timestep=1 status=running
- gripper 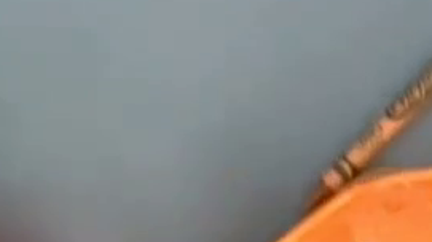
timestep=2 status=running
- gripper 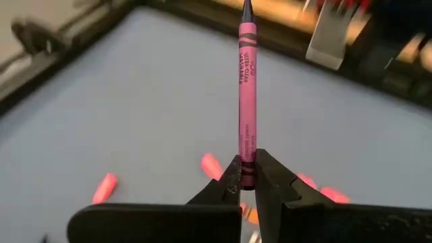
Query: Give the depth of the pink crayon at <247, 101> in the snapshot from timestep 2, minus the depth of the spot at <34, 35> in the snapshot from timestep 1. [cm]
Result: -9.6 centimetres
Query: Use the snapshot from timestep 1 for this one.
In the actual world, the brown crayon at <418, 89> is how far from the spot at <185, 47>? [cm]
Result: 8.2 centimetres
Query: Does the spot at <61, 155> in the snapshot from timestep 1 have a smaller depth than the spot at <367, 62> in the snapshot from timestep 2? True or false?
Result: True
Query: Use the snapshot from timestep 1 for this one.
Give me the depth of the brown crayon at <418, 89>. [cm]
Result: 17.3 centimetres
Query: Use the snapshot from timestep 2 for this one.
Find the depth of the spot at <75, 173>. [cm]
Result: 20.5 centimetres
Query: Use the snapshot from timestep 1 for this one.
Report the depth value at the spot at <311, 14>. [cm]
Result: 18.2 centimetres
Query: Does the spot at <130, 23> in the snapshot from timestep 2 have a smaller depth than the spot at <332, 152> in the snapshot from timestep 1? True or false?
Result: False
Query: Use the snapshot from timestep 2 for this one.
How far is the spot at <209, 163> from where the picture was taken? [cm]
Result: 21.6 centimetres
